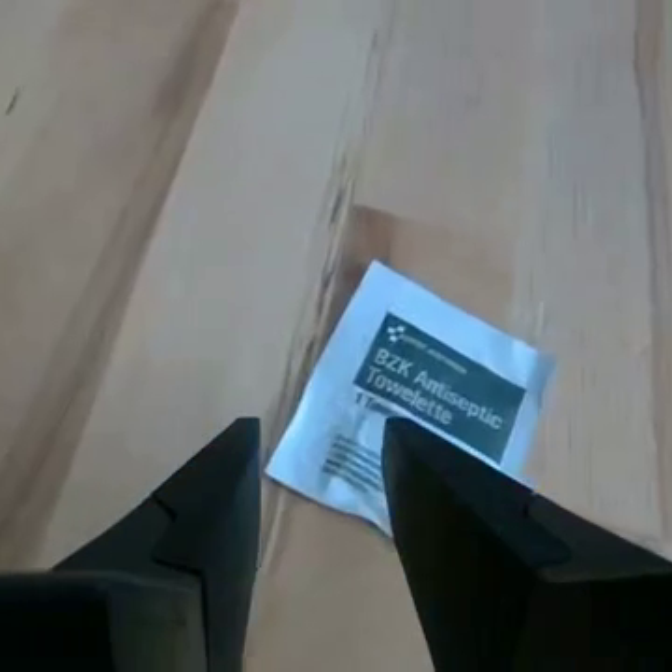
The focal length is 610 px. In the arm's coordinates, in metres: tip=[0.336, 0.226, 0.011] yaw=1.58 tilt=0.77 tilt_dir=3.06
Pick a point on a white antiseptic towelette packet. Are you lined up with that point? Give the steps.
White antiseptic towelette packet: at (422, 396)
Going straight down, the gripper lands at: (312, 461)
Gap right in the picture ≈ 0.025 m
Gap up in the picture ≈ 0.015 m
Picture right, in the arm's axes = (cos(yaw), sin(yaw)) = (cos(1.58), sin(1.58)) = (-0.009, 1.000)
Picture up, in the arm's axes = (-sin(yaw), cos(yaw)) = (-1.000, -0.009)
Move = gap right * picture right + gap up * picture up = 0.025 * (-0.009, 1.000) + 0.015 * (-1.000, -0.009) = (-0.015, 0.025) m
New position = tip + move = (0.336, 0.226) + (-0.015, 0.025) = (0.321, 0.251) m
Length of the move = sqrt((-0.015)^2 + 0.025^2) = 0.029 m
Lined up (within 0.02 m)? 0.029 >= 0.02, so no
